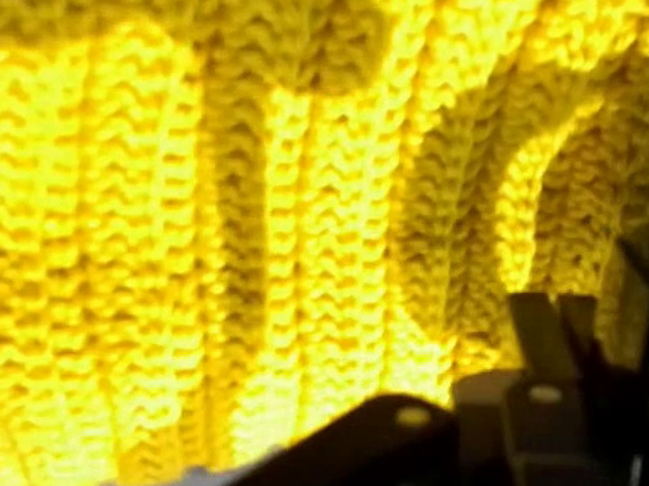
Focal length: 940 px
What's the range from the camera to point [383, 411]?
roughly 11.9 centimeters
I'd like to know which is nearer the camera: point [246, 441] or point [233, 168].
point [233, 168]
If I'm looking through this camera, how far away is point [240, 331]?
roughly 23.2 centimeters
